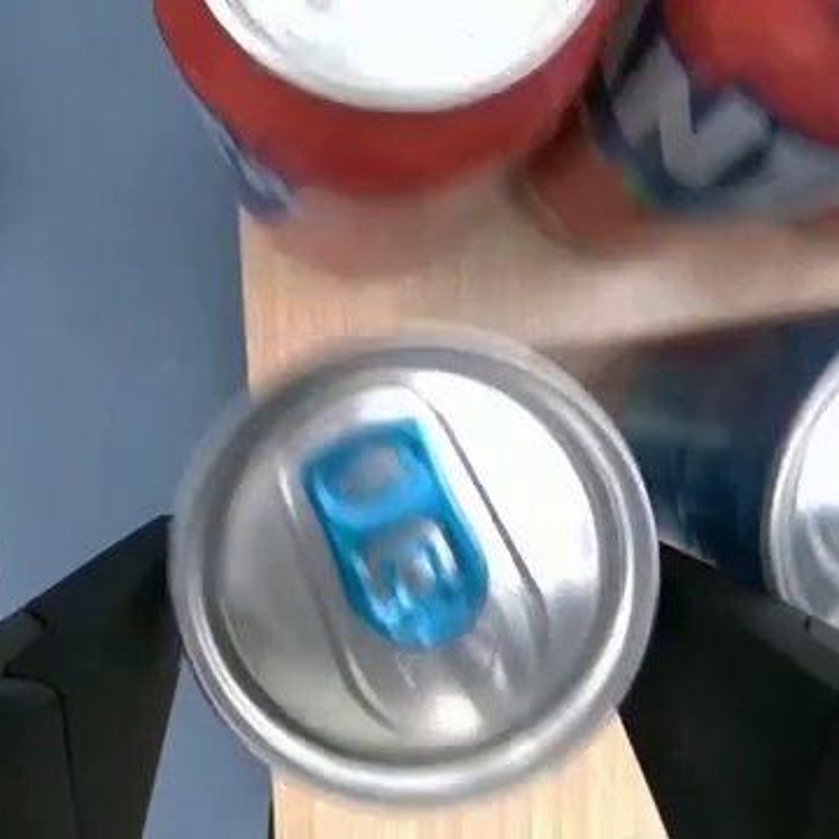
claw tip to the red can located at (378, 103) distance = 60 mm.
